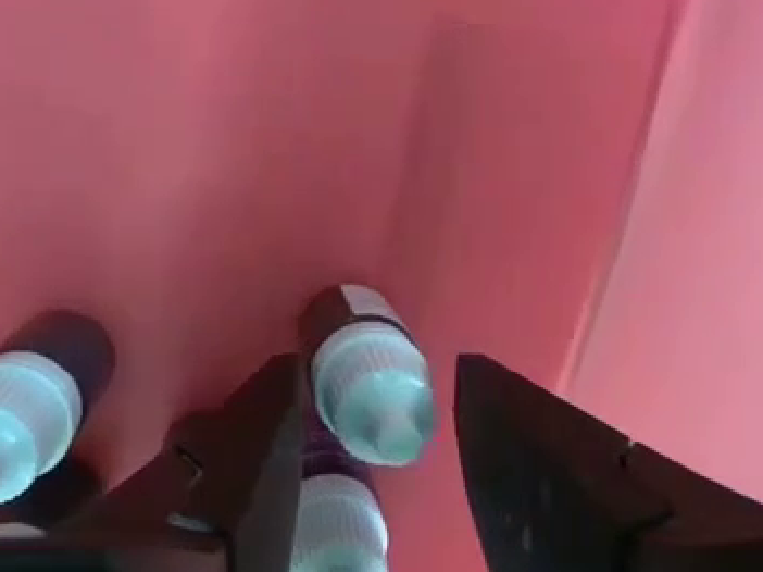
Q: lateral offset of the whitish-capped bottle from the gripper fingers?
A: Compared with the fingertips, the whitish-capped bottle sits off to the side by 5 millimeters left.
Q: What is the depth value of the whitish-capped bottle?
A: The distance between the lens and the whitish-capped bottle is 96 millimeters.
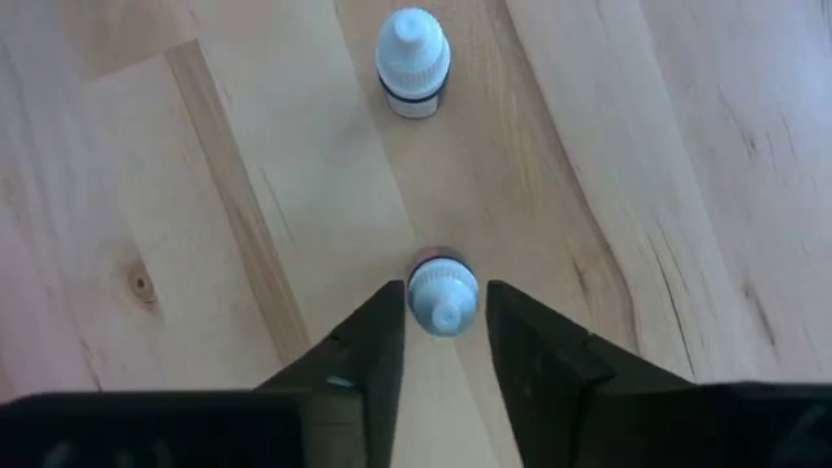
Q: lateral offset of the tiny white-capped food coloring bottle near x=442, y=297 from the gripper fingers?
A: Compared with the fingertips, the tiny white-capped food coloring bottle near x=442, y=297 sits off to the side by 4 millimeters left.
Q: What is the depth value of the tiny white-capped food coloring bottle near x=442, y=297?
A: The distance between the lens and the tiny white-capped food coloring bottle near x=442, y=297 is 98 millimeters.
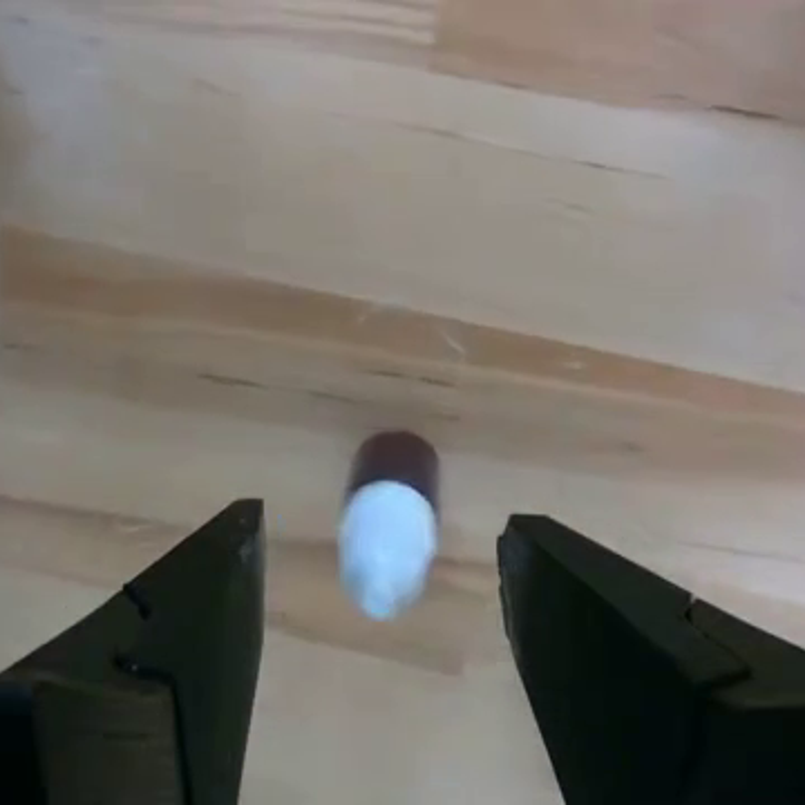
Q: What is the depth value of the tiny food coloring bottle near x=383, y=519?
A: The distance between the lens and the tiny food coloring bottle near x=383, y=519 is 144 millimeters.
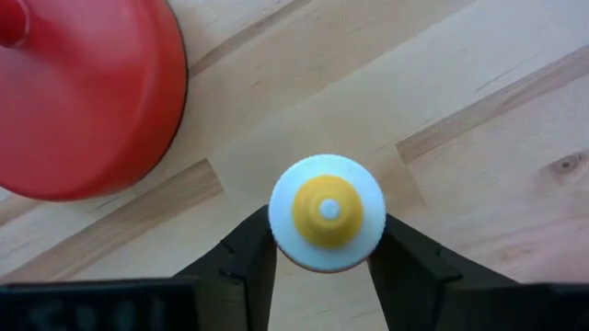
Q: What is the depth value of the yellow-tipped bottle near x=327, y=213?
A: The distance between the lens and the yellow-tipped bottle near x=327, y=213 is 76 millimeters.
